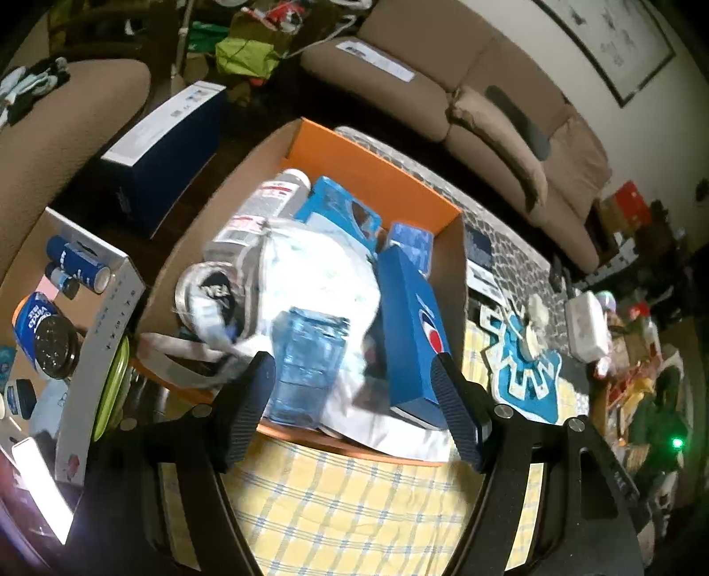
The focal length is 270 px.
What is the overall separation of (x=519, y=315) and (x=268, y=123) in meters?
1.11

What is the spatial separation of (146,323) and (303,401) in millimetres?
114

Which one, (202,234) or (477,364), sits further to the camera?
(477,364)

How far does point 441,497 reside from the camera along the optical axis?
9.64 inches

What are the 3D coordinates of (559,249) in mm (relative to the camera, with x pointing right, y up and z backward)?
(1079, 194, -1122)

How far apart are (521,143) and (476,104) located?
0.752 feet

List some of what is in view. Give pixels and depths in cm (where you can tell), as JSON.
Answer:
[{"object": "glossy blue carton", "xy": [417, 328], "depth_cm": 19.2}, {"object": "crinkly clear plastic packet", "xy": [306, 359]}, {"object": "open orange cardboard box", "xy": [377, 164], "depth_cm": 30.2}]

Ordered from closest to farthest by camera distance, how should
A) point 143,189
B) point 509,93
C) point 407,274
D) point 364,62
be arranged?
point 407,274 → point 143,189 → point 364,62 → point 509,93

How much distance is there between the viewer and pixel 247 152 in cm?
84.6

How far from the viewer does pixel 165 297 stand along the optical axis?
0.15 m

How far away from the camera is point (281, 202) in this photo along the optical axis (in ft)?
0.81

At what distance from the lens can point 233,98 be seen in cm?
91.2

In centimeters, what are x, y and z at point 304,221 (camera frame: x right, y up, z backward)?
(-4.7, 6.4, -26.2)

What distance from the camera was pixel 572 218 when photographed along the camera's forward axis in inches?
45.45

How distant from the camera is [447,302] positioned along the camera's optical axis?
28.2 cm

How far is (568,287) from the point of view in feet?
2.18

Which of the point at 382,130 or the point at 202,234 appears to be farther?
the point at 382,130

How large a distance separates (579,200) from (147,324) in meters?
1.98
